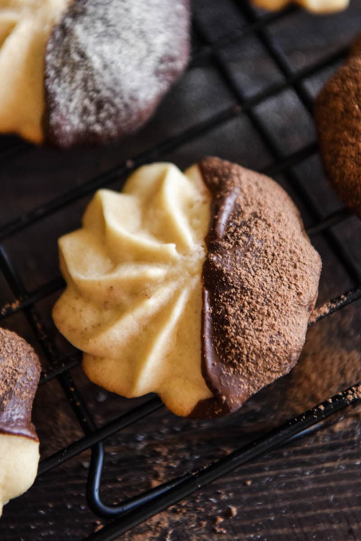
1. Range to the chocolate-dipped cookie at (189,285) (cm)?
Roughly 17.8 cm from the viewpoint.
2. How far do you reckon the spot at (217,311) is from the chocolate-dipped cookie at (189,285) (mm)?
Around 8 mm.
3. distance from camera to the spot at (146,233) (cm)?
It's 18.6 cm away.
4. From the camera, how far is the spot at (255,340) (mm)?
Its depth is about 176 mm.
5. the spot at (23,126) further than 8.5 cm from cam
yep
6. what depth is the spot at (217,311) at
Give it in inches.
Its depth is about 6.9 in.
